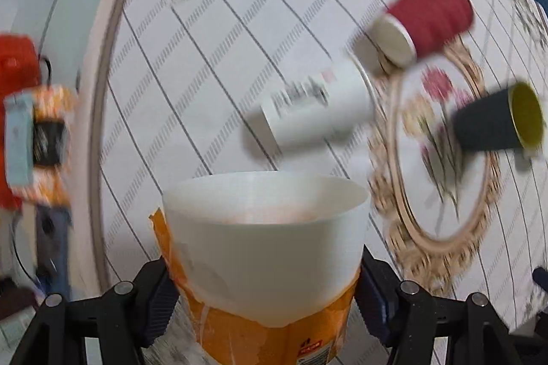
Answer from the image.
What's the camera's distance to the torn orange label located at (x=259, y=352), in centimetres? 6.7 centimetres
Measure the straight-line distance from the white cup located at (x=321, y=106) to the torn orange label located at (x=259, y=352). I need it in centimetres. 17.8 centimetres
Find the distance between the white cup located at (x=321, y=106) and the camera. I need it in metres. 0.202 metres
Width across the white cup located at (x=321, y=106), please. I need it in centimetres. 5.5 centimetres
